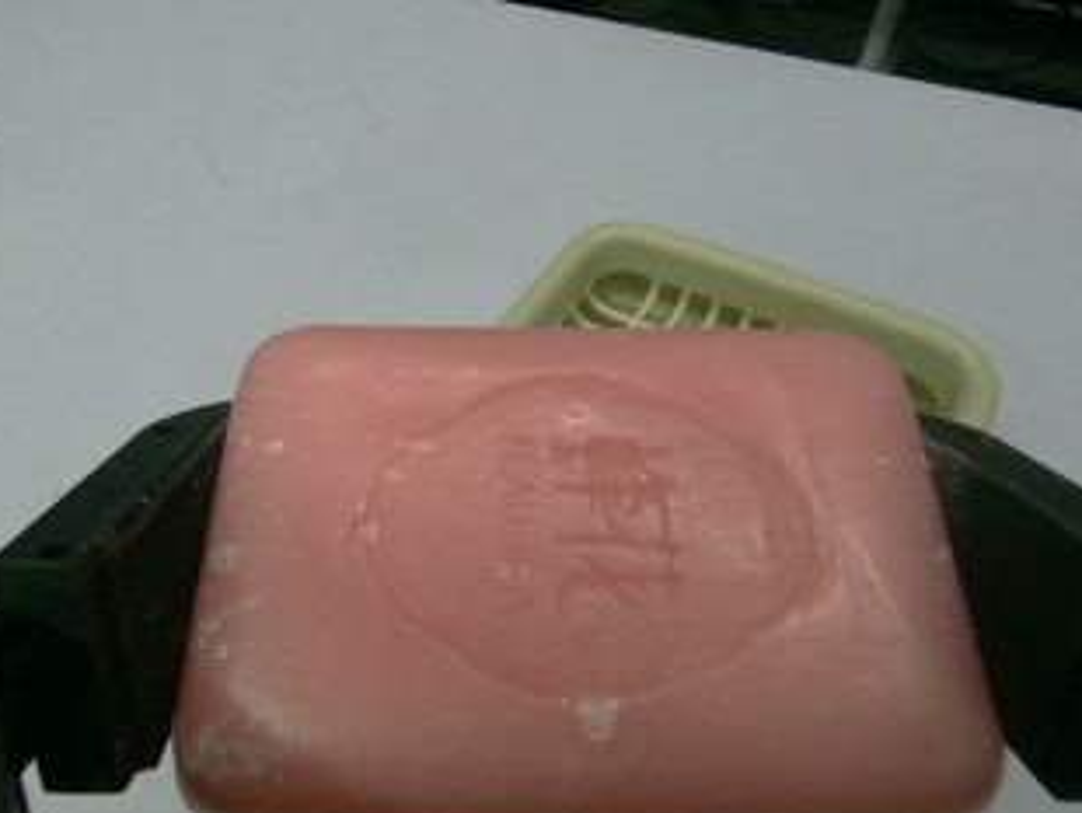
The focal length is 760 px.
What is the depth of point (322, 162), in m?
0.324
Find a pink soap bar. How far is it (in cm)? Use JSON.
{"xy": [581, 601], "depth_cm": 6.8}
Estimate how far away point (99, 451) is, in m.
0.240
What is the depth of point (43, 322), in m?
0.278
